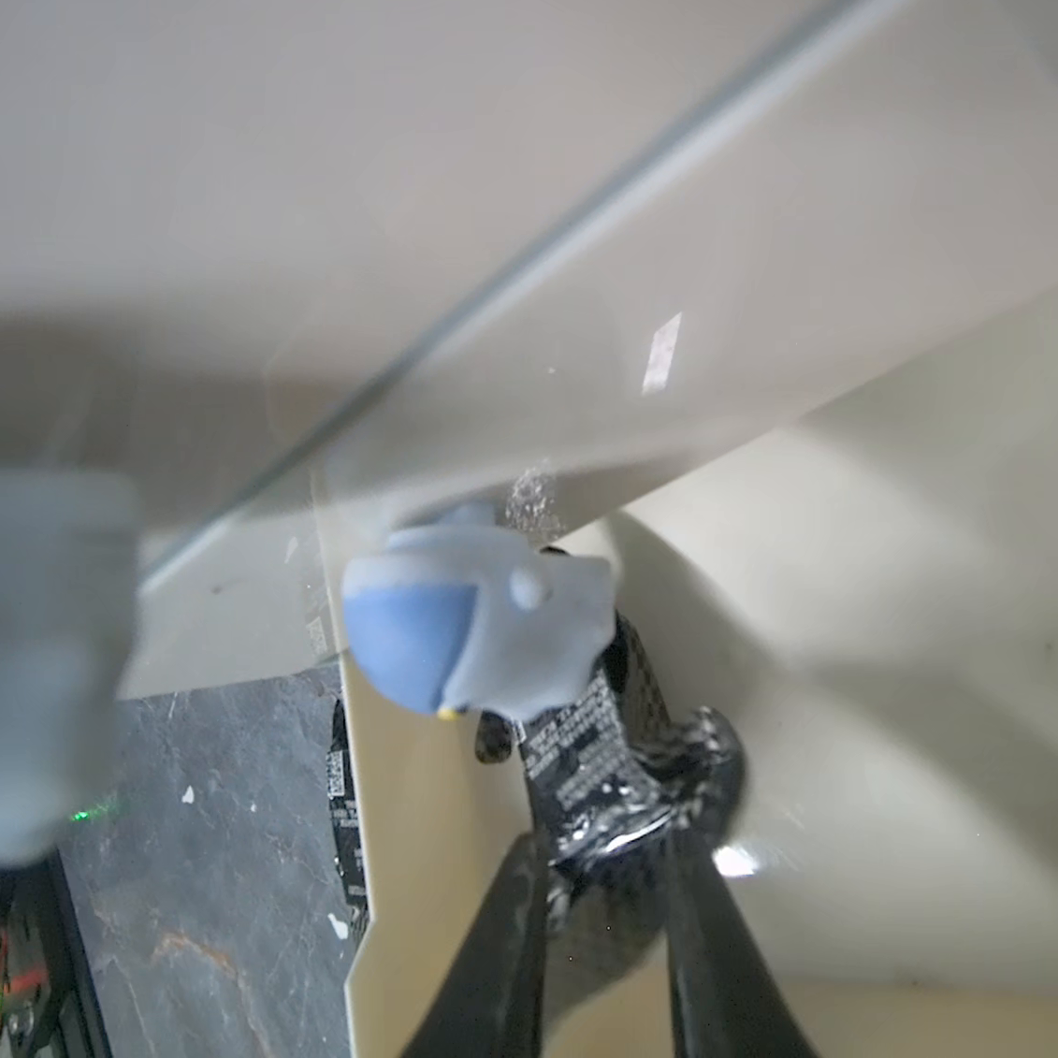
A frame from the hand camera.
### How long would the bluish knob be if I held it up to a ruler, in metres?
Around 0.032 m

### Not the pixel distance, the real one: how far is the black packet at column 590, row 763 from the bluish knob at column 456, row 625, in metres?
Around 0.084 m

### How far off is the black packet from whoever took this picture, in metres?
Around 0.139 m

